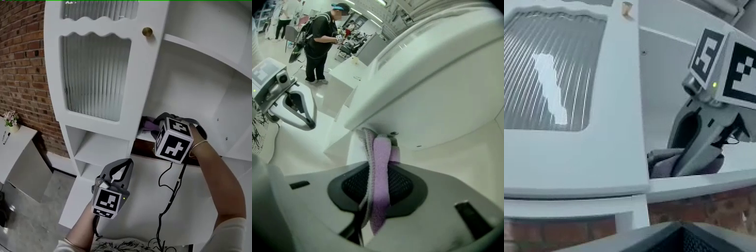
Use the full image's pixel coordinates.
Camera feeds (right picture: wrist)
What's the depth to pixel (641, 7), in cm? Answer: ~54.1 cm.
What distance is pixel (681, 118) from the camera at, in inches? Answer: ~8.8 in.
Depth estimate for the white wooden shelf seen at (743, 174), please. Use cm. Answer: ~19.6 cm.
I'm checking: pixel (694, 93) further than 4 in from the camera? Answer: Yes.
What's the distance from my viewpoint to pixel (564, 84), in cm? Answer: ~20.6 cm.
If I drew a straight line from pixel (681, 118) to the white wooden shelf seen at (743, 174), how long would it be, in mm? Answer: ~131 mm.
